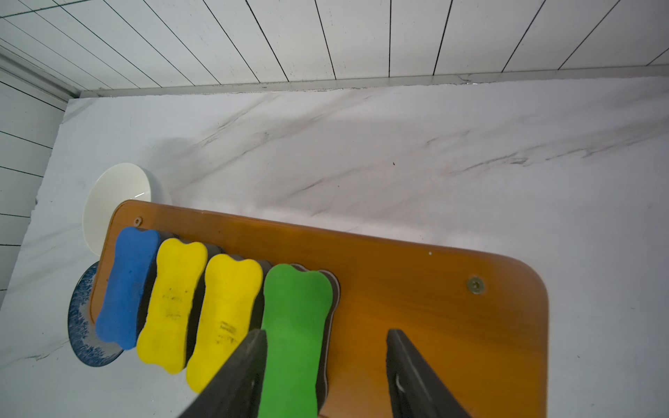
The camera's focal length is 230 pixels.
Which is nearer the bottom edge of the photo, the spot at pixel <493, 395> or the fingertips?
the spot at pixel <493, 395>
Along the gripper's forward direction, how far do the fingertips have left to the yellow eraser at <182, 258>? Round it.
6 centimetres
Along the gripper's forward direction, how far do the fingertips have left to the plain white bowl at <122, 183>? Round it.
24 centimetres
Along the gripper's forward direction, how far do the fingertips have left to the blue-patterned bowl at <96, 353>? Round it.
12 centimetres
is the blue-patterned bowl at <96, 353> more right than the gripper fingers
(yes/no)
no
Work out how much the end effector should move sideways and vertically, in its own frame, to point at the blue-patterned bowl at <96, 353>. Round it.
29 centimetres left and 20 centimetres down
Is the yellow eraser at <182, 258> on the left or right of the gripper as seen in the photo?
left
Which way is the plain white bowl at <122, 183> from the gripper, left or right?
left
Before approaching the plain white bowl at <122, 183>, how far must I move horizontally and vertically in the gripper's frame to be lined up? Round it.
29 centimetres left and 3 centimetres down
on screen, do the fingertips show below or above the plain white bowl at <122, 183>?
below
